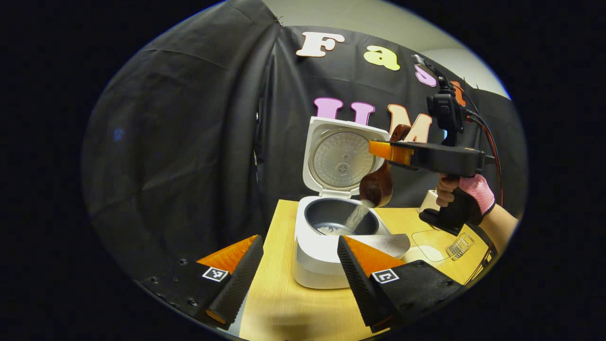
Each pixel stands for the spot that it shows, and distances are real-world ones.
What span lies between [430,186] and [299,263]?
0.98m

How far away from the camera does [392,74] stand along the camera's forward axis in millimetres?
553

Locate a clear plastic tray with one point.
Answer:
(435, 241)

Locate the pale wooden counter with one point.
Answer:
(280, 303)

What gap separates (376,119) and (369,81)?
245mm

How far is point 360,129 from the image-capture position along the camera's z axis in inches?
13.82

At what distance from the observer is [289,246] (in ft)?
1.30

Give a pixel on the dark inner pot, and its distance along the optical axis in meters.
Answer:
(338, 220), 0.460 meters

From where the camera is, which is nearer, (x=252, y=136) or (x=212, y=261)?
(x=212, y=261)

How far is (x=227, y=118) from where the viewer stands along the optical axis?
1.595 ft

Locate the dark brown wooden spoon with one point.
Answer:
(377, 184)

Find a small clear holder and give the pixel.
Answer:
(461,244)

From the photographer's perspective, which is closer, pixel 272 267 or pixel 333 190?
pixel 272 267

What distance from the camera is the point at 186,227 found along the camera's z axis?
32.8 centimetres

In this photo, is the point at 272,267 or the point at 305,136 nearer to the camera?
the point at 272,267

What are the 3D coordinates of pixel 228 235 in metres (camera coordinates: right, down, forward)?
(-0.364, 0.339, 0.620)

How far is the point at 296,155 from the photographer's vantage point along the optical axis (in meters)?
0.75

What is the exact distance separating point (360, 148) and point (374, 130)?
0.07 metres

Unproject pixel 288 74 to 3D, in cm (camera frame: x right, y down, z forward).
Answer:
(-7.5, -59.0, 63.1)

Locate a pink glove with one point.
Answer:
[467, 194]

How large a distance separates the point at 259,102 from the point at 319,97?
307mm

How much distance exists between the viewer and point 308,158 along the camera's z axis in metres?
0.40

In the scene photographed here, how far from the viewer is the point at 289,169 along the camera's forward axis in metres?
0.75
